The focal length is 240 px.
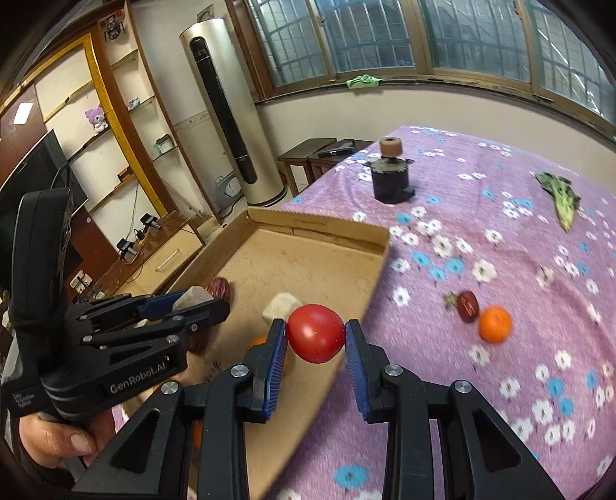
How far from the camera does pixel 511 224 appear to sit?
0.242m

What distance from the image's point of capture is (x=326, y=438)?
14.8 centimetres

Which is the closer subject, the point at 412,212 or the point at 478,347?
the point at 478,347

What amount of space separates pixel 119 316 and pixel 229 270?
170mm

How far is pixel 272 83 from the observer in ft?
5.093

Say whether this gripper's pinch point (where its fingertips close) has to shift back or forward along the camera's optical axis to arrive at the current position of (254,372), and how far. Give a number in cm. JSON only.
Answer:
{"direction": "back", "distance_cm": 5.3}

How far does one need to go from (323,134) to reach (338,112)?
0.773 feet

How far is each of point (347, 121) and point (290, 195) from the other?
0.862m

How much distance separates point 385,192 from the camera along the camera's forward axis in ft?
1.056

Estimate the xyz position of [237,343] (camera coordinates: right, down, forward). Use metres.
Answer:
(-0.076, 0.078, 0.219)

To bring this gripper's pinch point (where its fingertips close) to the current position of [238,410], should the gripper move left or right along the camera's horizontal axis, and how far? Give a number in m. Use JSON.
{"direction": "left", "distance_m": 0.024}

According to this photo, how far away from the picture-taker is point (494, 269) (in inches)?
7.75

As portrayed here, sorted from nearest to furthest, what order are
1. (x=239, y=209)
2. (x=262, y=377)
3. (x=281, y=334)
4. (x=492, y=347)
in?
1. (x=262, y=377)
2. (x=281, y=334)
3. (x=492, y=347)
4. (x=239, y=209)

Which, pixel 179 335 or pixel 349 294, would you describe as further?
pixel 349 294

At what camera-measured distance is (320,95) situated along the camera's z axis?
50.98 inches

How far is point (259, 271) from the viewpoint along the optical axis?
0.282 m

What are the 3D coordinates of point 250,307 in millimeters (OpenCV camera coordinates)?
(-68, 46, 247)

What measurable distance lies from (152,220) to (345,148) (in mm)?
1529

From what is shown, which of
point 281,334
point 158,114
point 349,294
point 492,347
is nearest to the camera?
point 281,334

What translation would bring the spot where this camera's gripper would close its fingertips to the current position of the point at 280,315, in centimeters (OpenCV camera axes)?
(-3.0, 0.7, 7.0)

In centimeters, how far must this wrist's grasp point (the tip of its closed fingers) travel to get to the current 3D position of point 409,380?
6.9

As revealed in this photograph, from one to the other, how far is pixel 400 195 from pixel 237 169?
1.764 meters

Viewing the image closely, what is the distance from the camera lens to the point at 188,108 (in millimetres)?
1419

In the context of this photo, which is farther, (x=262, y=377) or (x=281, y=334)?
(x=281, y=334)

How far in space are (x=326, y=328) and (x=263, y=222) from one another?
25.0 cm

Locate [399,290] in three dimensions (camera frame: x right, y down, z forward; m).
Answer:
(0.087, 0.026, 0.229)

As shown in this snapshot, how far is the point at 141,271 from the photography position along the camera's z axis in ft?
4.340
